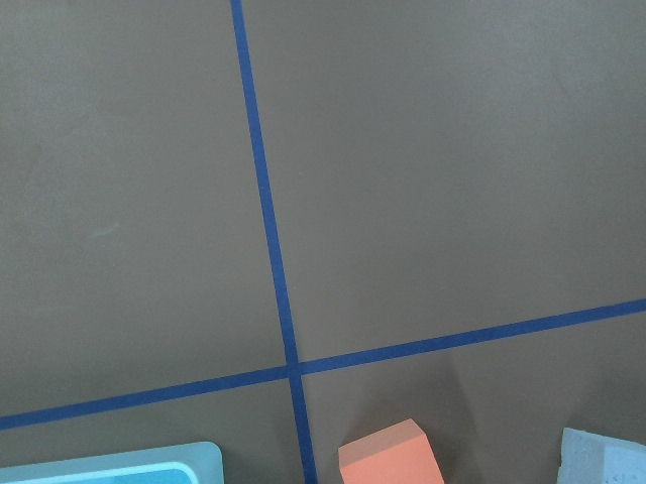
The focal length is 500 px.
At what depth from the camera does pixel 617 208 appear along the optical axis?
42.0cm

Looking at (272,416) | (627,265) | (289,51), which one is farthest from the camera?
(289,51)

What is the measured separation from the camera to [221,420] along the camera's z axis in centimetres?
37.9

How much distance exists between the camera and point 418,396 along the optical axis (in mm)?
387

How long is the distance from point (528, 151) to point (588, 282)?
122 millimetres

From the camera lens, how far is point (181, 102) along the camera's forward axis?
0.43 m

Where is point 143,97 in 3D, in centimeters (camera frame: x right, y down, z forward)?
(-19.4, -12.6, 42.8)

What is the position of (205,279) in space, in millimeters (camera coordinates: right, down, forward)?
(-130, 31, 400)

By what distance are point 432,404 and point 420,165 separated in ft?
0.64

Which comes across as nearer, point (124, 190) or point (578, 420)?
point (578, 420)

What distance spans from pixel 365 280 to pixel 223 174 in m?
0.15

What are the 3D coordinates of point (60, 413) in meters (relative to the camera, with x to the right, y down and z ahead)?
(-0.236, 0.133, 0.377)

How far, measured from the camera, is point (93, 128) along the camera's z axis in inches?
16.60

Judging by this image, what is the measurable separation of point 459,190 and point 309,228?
0.13m

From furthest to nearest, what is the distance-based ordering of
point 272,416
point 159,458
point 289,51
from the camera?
point 289,51 → point 272,416 → point 159,458

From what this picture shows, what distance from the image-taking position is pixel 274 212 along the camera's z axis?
0.41m

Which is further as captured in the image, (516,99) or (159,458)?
(516,99)

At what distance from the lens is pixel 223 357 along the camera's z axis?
38.9cm

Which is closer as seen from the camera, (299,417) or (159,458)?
(159,458)

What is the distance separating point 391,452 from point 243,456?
0.12 metres

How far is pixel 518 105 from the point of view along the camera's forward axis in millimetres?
435

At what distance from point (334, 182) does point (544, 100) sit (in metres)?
0.20

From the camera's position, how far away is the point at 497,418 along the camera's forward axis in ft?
1.26
